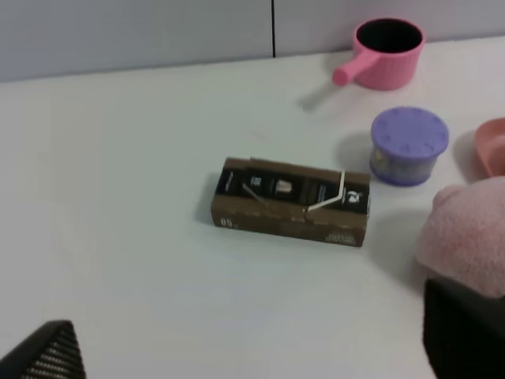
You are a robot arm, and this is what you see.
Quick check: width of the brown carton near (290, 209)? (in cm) I'd say 7.7 centimetres.
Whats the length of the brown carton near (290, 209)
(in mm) Looks like 155 millimetres.
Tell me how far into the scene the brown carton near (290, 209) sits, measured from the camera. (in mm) That's 473 millimetres.
